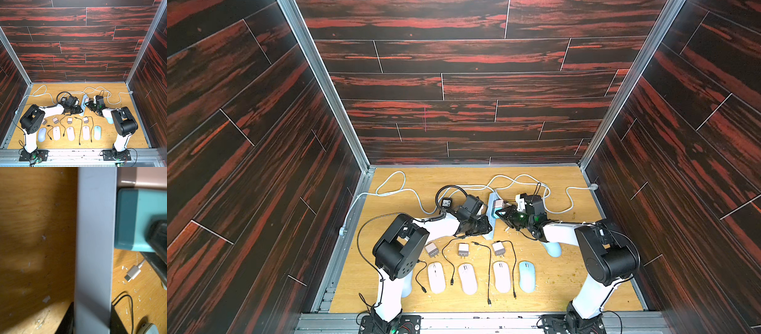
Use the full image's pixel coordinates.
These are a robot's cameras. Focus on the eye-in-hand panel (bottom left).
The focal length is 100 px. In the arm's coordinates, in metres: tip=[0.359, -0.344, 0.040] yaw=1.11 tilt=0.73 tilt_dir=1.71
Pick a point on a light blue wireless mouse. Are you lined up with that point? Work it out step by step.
Light blue wireless mouse: pixel (147, 330)
Going straight down, the gripper lands at: (75, 294)
Error right in the picture ≈ 0.148 m
Error up in the picture ≈ -0.110 m
Picture right, in the arm's axes = (cos(yaw), sin(yaw)) = (cos(1.11), sin(1.11)) = (0.445, 0.896)
Picture up, in the arm's axes = (-sin(yaw), cos(yaw)) = (-0.896, 0.445)
Move = error right · picture right + error up · picture up = 0.148 · (0.445, 0.896) + (-0.110) · (-0.896, 0.445) = (0.164, 0.084) m
Goal = tip + move = (0.359, -0.344) + (0.164, 0.084) = (0.523, -0.260) m
Length of the move = √(0.164² + 0.084²) = 0.184 m
Lined up (within 0.02 m)? 0.184 ≥ 0.02, so no
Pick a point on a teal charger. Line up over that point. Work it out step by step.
Teal charger: pixel (144, 218)
Going straight down, the gripper lands at: (75, 294)
Error right in the picture ≈ 0.017 m
Error up in the picture ≈ 0.072 m
Picture right, in the arm's axes = (cos(yaw), sin(yaw)) = (cos(1.11), sin(1.11)) = (0.445, 0.896)
Picture up, in the arm's axes = (-sin(yaw), cos(yaw)) = (-0.896, 0.445)
Move = error right · picture right + error up · picture up = 0.017 · (0.445, 0.896) + 0.072 · (-0.896, 0.445) = (-0.057, 0.047) m
Goal = tip + move = (0.359, -0.344) + (-0.057, 0.047) = (0.302, -0.297) m
Length of the move = √((-0.057)² + 0.047²) = 0.074 m
Lined up before moving (within 0.02 m)? 0.074 ≥ 0.02, so no
